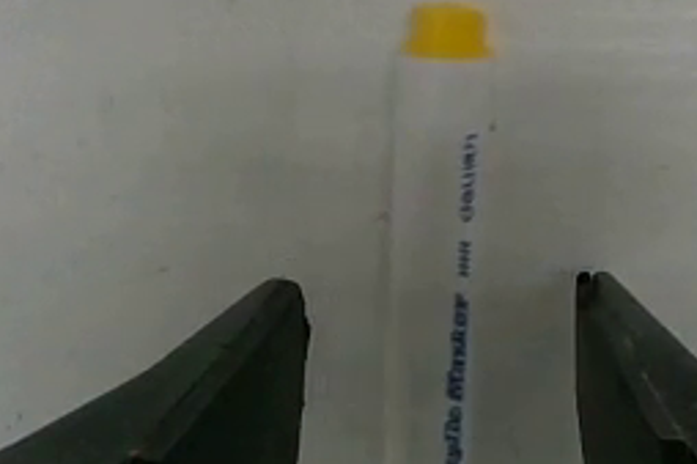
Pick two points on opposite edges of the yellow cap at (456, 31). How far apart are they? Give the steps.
Real span: about 1.1 cm
Opposite edges: (410, 31), (487, 31)
Span in the image = 487 - 410 = 77 px
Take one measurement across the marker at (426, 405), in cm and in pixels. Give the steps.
Real span: about 1.2 cm
Opposite edges: (387, 404), (469, 408)
Span in the image = sqrt((469 - 387)^2 + (408 - 404)^2) = 82 px
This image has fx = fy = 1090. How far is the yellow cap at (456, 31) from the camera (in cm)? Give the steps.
Depth = focal length * real span / span in the image = 1090 * 1.1 / 77 = 15.6 cm
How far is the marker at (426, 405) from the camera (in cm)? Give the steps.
Depth = focal length * real span / span in the image = 1090 * 1.2 / 82 = 16.0 cm
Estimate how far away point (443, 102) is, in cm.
15.2
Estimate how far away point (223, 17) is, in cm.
15.6
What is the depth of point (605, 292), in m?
0.136
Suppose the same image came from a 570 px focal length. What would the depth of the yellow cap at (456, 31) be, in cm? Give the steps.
Depth = focal length * real span / span in the image = 570 * 1.1 / 77 = 8.1 cm
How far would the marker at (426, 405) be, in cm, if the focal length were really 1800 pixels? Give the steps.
Depth = focal length * real span / span in the image = 1800 * 1.2 / 82 = 26.3 cm
